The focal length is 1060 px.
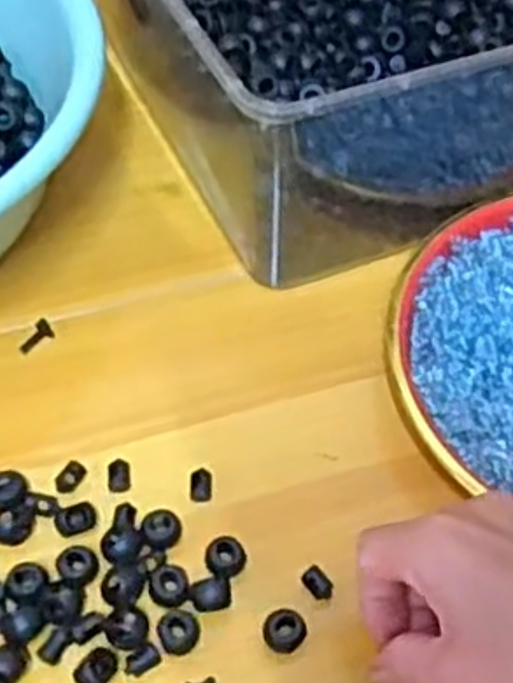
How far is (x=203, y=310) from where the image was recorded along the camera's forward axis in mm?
561

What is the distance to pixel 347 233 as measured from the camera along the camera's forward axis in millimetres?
528

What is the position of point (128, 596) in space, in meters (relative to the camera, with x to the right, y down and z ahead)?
(-0.052, 0.104, 0.439)

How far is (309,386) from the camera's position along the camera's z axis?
1.780 feet

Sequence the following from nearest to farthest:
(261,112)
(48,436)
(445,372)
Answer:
(261,112) → (445,372) → (48,436)

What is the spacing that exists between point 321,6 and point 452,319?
20.6 centimetres

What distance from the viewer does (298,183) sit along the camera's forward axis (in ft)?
1.629

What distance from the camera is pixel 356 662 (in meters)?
0.440

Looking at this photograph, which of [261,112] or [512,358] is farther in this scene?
[512,358]

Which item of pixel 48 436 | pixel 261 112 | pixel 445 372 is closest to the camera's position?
pixel 261 112

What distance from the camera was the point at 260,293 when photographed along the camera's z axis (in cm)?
55.2

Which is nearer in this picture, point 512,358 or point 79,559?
point 79,559

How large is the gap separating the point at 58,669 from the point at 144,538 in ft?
0.205

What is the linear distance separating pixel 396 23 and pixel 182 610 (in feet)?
1.158

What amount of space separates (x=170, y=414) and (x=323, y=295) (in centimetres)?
9.9

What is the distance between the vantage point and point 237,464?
49.2 centimetres

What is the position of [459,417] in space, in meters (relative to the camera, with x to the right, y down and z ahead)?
(0.093, 0.035, 0.486)

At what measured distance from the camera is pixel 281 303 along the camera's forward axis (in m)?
0.548

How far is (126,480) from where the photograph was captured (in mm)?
480

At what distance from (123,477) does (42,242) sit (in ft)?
0.525

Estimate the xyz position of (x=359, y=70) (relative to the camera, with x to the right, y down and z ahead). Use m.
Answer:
(0.058, -0.152, 0.590)

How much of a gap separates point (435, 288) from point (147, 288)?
0.153m

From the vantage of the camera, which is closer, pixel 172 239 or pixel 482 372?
pixel 482 372
